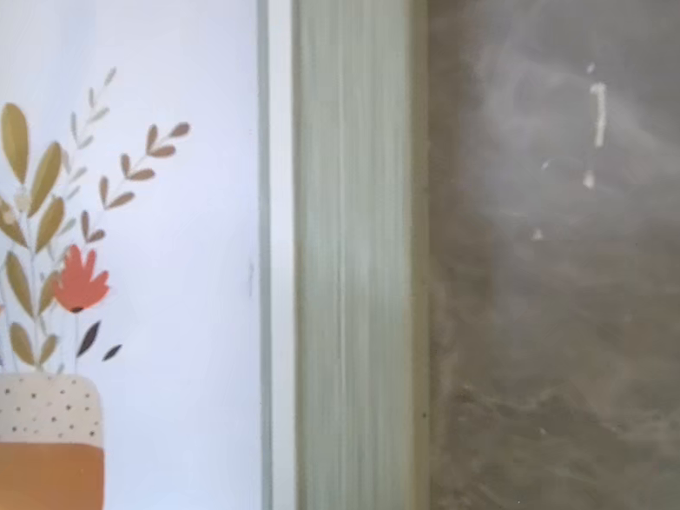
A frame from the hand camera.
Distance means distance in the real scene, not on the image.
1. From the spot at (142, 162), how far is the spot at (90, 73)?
0.019 m
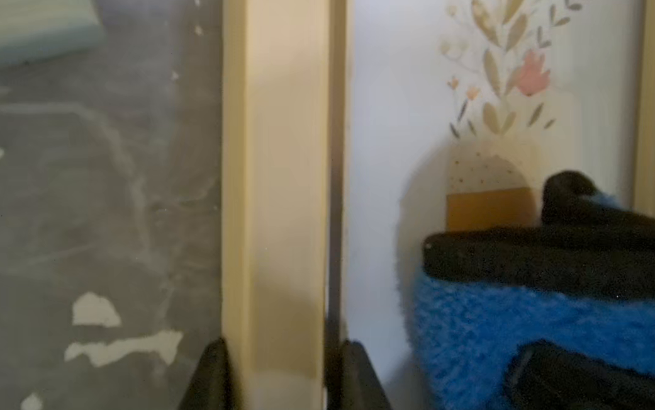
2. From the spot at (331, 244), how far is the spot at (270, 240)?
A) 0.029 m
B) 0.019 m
B) 0.019 m
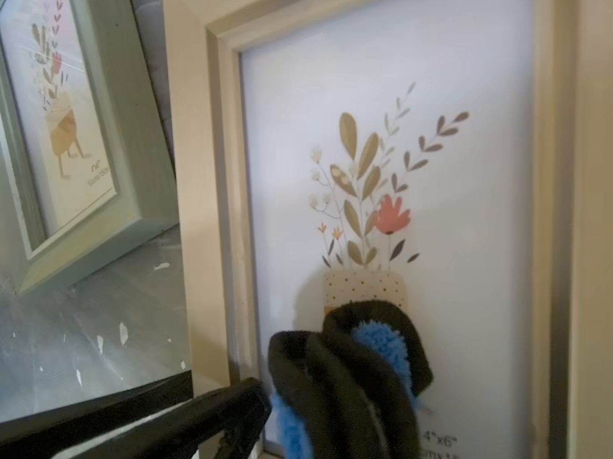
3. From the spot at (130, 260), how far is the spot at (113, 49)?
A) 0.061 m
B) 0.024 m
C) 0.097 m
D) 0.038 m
C) 0.097 m
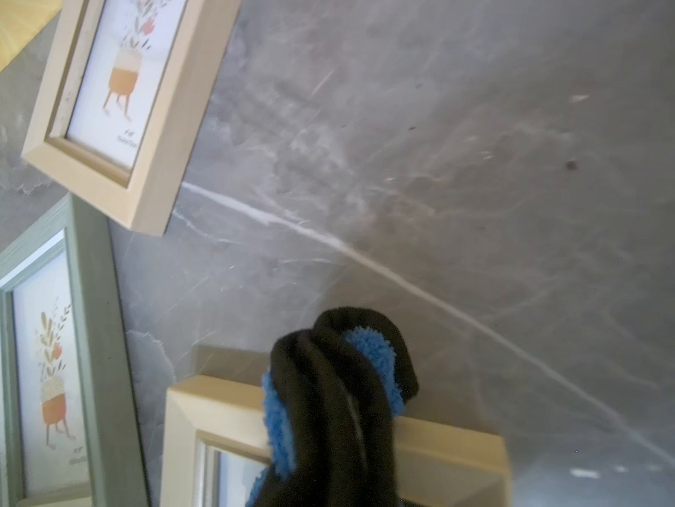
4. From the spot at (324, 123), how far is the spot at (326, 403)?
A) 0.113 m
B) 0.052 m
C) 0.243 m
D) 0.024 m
A) 0.113 m
